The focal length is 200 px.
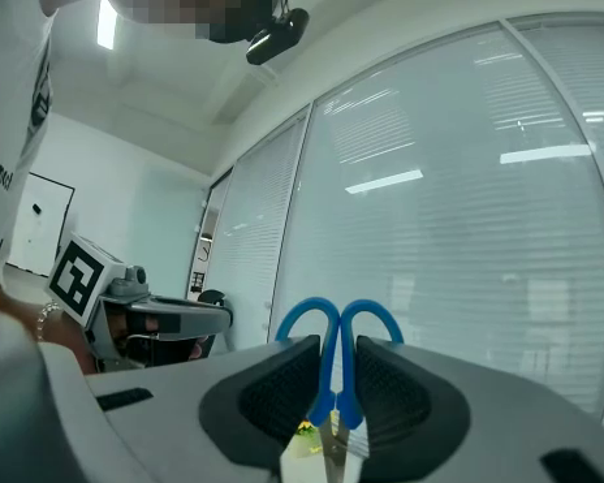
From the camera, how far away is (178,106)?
216.8 cm

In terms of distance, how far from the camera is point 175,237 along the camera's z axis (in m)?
2.160

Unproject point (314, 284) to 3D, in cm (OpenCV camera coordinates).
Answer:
(4.1, 15.0, 67.7)

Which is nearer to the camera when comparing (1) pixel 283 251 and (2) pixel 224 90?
(1) pixel 283 251

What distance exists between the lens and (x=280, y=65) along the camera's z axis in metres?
1.684

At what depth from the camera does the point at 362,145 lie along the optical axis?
2.194ft

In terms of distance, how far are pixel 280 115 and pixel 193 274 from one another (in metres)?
1.939

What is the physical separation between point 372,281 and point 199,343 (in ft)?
1.440

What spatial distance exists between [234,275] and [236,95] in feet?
7.401

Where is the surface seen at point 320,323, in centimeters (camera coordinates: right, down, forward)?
(5.6, 26.6, 60.9)

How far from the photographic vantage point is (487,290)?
29.5 cm

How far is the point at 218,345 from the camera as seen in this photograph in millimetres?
1177

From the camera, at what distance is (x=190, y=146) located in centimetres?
228.7

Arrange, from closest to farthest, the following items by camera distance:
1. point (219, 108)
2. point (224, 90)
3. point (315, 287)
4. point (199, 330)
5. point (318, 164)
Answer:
point (199, 330) → point (315, 287) → point (318, 164) → point (224, 90) → point (219, 108)

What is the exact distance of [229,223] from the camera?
4.719ft

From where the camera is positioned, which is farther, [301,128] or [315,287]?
[301,128]

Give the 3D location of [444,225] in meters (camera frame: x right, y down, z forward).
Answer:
(0.340, -0.040, 0.398)

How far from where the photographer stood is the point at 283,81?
5.137ft

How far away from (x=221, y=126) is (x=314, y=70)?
1.860 metres

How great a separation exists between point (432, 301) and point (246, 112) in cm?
259.3

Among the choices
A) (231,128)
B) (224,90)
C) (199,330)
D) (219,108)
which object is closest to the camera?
(199,330)

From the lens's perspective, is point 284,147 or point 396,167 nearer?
point 396,167

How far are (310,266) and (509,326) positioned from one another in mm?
608
